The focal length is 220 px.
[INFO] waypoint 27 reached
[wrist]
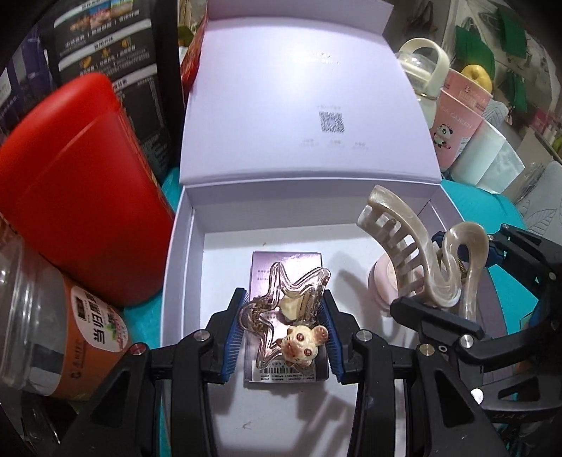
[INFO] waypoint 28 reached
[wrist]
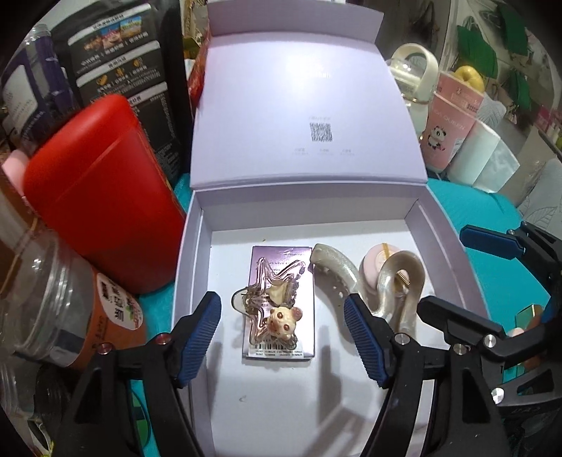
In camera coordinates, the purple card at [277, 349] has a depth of 13.0 centimetres.
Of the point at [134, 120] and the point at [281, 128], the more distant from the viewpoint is the point at [281, 128].
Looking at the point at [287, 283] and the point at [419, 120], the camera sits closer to the point at [287, 283].
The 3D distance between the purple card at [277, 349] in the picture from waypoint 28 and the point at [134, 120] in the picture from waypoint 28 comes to 18.2 centimetres.
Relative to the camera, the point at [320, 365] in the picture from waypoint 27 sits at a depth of 10.8 centimetres.
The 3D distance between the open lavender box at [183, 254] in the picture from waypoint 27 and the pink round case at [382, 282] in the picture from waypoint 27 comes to 14.0 centimetres.
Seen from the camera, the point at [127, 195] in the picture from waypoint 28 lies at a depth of 10.9 centimetres.
